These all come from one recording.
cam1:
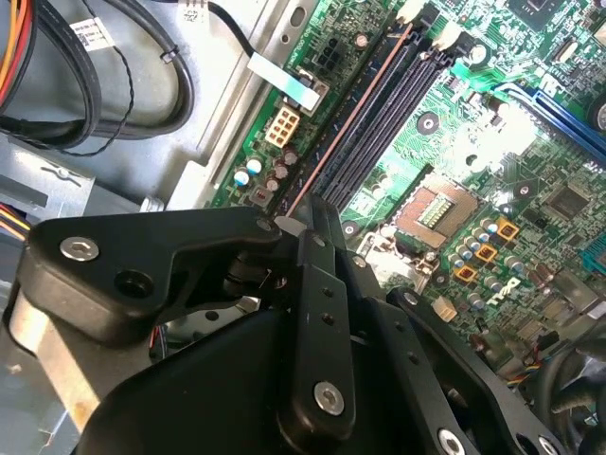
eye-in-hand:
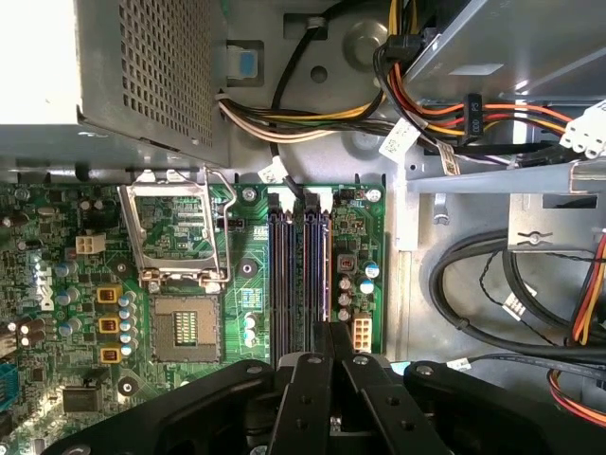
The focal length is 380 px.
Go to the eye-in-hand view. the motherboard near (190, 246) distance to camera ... 21.9 cm.
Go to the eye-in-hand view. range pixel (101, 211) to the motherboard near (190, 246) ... 5.5 cm.
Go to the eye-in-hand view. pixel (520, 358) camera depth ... 21.8 cm.
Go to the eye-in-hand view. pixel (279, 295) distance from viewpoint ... 21.7 cm.
